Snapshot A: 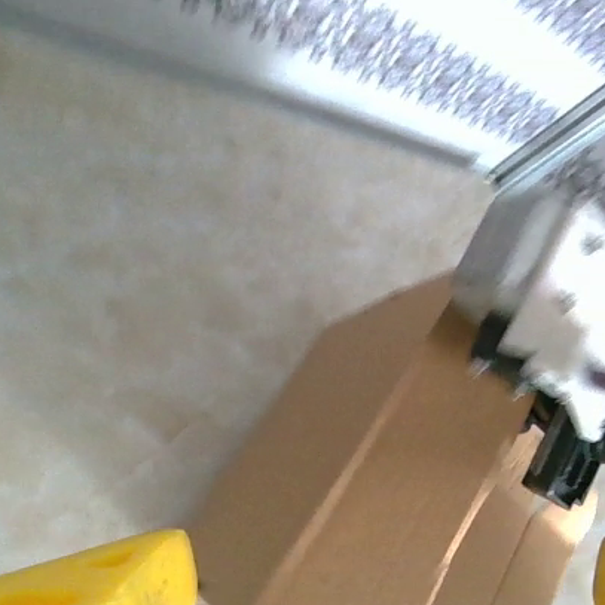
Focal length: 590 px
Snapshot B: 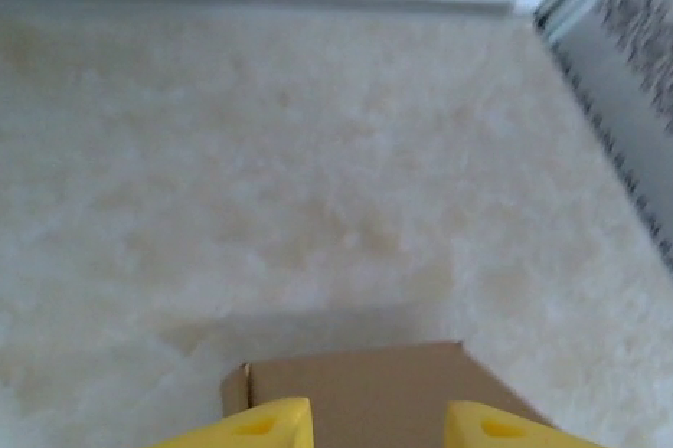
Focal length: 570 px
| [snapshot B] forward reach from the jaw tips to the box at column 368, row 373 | 20 centimetres |
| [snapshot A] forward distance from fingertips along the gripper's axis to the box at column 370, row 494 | 8 centimetres |
